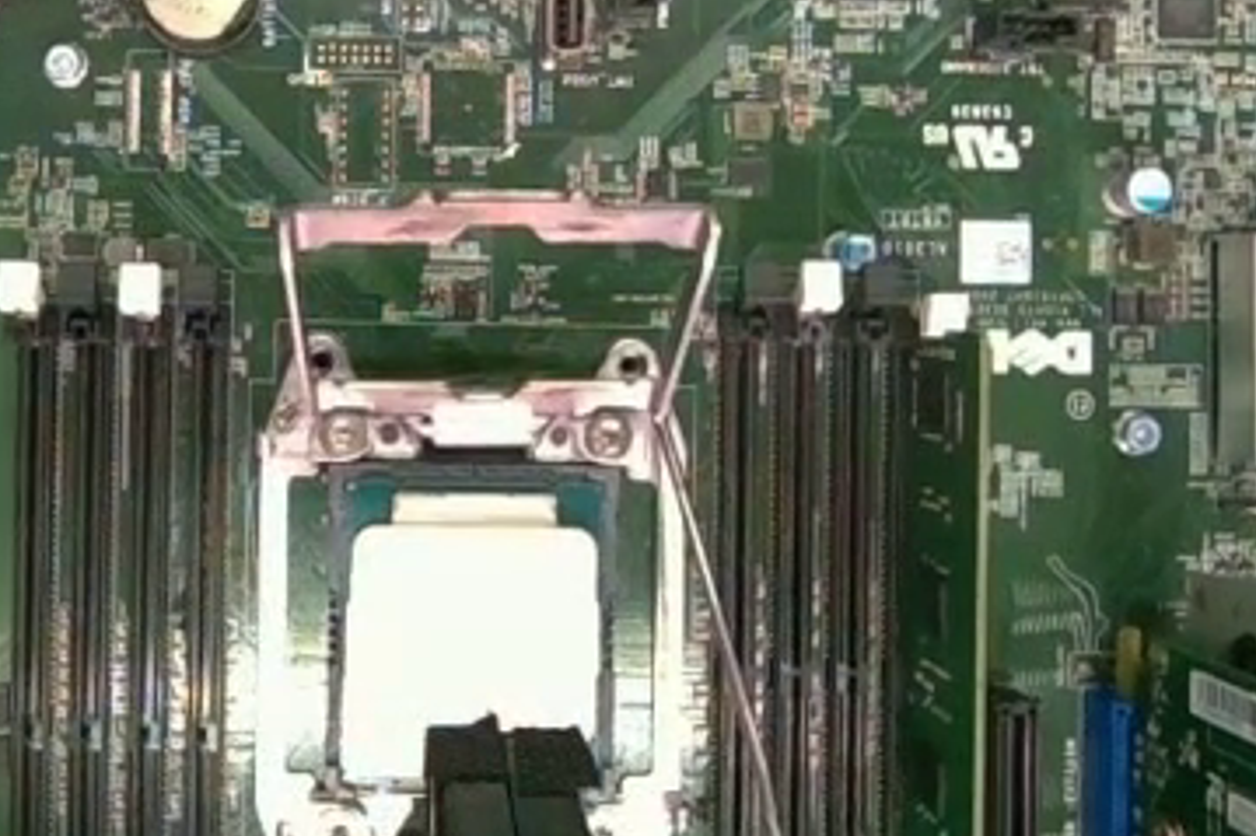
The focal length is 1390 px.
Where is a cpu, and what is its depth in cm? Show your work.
Position in the image: (467, 634)
Endpoints: (344, 640), (600, 640)
Span in pixels = 600 - 344 = 256 px
Real span ≈ 4.4 cm
Distance = focal length × real span / span in pixels = 1390 × 4.4 / 256 = 23.9 cm
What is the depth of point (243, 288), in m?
0.250
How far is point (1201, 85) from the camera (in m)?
0.254
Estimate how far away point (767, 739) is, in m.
0.248
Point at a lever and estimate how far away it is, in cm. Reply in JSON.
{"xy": [729, 659], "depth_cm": 24.7}
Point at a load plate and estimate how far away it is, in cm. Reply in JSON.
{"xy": [467, 421], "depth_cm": 24.3}
